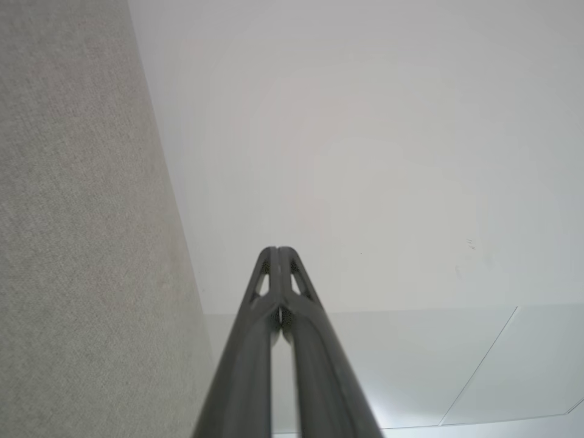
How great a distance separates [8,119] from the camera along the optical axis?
14.0 centimetres

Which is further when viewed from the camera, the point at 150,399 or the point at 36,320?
the point at 150,399

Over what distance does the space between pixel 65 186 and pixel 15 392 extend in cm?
11.8

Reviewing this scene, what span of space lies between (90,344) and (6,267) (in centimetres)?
8.4

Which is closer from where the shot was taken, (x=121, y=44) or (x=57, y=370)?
(x=57, y=370)

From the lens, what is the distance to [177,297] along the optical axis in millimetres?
369

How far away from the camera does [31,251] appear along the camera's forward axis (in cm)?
15.1

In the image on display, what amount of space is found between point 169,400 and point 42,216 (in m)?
0.269

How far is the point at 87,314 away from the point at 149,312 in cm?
10.0

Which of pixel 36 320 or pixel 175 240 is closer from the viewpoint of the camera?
pixel 36 320

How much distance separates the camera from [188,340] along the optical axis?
407 millimetres

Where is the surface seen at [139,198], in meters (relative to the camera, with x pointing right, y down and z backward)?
(-0.146, -0.020, -0.280)

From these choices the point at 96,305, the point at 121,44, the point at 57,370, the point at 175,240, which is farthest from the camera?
the point at 175,240

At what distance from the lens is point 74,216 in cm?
18.4

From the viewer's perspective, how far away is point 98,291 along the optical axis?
0.672ft

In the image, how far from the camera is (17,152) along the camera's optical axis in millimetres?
145

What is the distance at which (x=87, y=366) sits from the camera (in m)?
0.188

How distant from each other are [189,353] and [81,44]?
373 millimetres

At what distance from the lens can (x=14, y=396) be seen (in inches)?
5.35

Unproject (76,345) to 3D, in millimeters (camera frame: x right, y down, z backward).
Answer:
(-140, 82, -180)

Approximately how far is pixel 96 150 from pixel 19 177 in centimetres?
7.2

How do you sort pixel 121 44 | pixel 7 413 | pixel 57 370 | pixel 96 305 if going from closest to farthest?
pixel 7 413 < pixel 57 370 < pixel 96 305 < pixel 121 44

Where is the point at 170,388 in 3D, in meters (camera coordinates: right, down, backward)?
(-0.142, 0.199, -0.330)
